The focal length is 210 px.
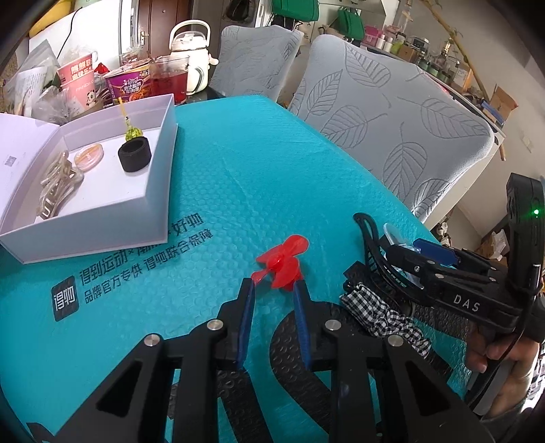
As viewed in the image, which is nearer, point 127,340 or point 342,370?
point 342,370

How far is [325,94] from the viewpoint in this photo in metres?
0.38

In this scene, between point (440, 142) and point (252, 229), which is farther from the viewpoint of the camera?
point (440, 142)

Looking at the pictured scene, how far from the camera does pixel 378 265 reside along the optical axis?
0.549 ft

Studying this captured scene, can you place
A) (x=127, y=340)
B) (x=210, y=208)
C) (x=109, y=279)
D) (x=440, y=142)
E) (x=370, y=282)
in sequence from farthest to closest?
(x=440, y=142) > (x=210, y=208) > (x=370, y=282) > (x=109, y=279) > (x=127, y=340)

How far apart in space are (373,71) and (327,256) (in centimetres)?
42.7

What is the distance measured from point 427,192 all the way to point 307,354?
15.50 inches

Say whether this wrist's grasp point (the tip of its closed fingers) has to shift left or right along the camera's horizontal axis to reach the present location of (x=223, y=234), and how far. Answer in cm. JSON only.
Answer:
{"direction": "left", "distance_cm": 4.2}

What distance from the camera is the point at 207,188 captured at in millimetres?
209

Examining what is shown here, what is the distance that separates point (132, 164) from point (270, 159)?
0.17 metres

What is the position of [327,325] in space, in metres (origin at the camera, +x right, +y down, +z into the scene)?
(0.023, 0.039, 0.078)

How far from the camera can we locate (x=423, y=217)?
0.33m

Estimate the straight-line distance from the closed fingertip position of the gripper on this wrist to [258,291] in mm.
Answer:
29

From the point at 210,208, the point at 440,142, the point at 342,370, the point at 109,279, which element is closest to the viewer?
the point at 342,370

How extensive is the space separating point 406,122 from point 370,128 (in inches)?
3.14

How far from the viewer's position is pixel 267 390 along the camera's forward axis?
0.370ft

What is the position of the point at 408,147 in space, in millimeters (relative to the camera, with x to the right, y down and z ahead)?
(265, -160, 316)

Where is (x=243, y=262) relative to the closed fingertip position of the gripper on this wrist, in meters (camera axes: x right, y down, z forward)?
(-0.023, -0.009, 0.037)

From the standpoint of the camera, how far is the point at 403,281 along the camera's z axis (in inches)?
5.96

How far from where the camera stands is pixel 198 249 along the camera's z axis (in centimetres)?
16.8

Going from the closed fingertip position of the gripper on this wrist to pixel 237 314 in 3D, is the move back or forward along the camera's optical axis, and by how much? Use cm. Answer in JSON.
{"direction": "back", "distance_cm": 4.4}

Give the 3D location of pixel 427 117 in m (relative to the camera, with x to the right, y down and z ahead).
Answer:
(0.303, -0.220, 0.275)

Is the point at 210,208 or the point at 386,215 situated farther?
the point at 386,215

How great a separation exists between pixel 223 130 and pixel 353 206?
21.1cm

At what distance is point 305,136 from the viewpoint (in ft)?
0.95

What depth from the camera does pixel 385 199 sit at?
0.24 m

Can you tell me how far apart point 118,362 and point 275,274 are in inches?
5.77
